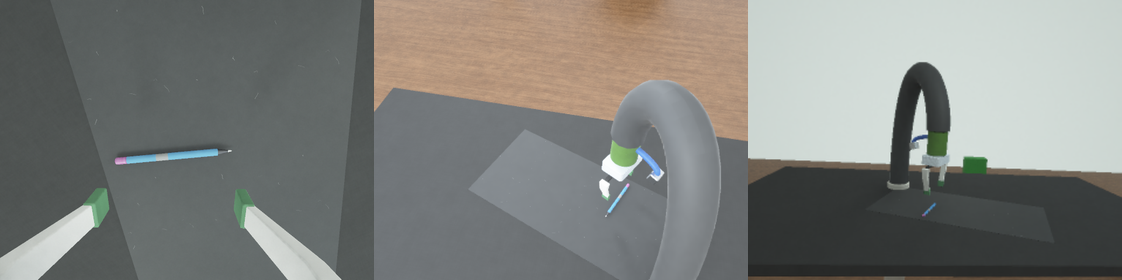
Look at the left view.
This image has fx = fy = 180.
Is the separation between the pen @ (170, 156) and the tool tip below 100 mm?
yes
